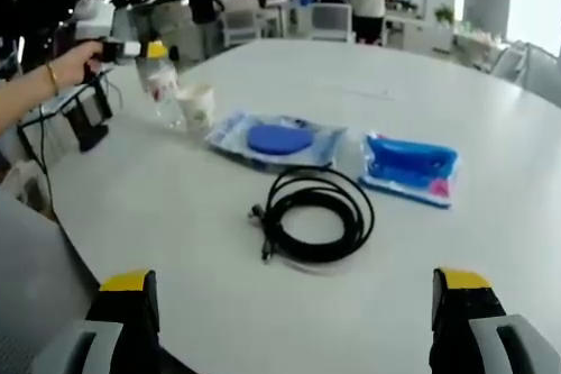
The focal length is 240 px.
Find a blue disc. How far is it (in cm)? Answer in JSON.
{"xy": [277, 142], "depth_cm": 35.6}
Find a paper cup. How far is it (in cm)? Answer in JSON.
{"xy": [195, 108], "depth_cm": 37.7}
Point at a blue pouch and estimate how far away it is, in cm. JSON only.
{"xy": [412, 165], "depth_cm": 28.7}
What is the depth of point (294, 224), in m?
0.257
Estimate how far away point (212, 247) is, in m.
0.236
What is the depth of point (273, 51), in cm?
88.8
